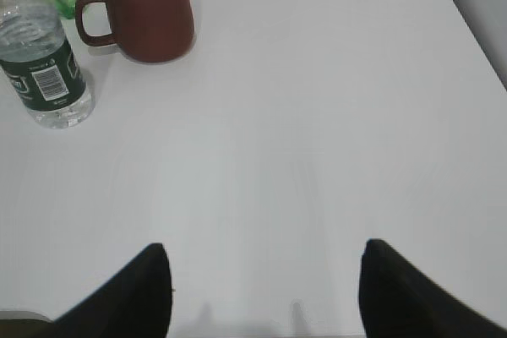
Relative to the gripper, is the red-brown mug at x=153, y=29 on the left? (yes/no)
Yes.
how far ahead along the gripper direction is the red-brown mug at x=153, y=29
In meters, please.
0.313
